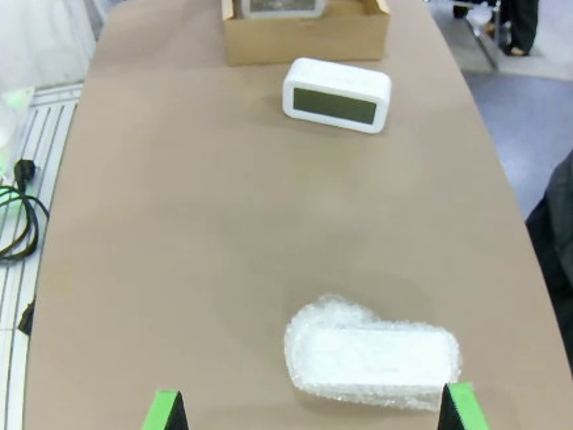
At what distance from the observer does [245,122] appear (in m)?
0.64

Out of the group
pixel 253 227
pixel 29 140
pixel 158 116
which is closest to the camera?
pixel 253 227

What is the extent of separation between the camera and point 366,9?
76.8 cm

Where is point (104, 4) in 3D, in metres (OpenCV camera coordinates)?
(-0.898, -1.053, 2.091)

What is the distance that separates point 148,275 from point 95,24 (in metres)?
1.97

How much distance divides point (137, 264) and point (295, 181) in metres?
0.21

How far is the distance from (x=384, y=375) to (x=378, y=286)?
0.14 meters

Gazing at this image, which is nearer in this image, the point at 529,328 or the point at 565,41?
the point at 529,328

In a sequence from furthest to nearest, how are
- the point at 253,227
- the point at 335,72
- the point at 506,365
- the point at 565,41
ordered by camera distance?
the point at 565,41
the point at 335,72
the point at 253,227
the point at 506,365

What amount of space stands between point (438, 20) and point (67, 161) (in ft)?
7.72

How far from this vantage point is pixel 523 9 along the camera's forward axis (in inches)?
80.71

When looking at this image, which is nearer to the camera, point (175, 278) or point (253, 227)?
point (175, 278)

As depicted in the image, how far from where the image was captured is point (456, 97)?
0.68m

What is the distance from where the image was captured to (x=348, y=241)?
1.765ft

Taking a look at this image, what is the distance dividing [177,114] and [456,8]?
2369mm

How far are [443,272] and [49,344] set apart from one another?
0.45 m

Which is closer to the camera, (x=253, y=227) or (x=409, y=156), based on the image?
(x=253, y=227)

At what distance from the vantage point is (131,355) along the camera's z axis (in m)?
0.46

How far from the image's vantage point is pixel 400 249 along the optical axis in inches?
20.95

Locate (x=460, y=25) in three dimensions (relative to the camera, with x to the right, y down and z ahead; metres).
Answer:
(0.952, -1.075, 2.401)

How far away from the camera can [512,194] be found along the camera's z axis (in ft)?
1.90

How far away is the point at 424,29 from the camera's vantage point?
784 mm

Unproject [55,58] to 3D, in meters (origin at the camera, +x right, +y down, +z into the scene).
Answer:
(-0.998, -0.698, 1.837)
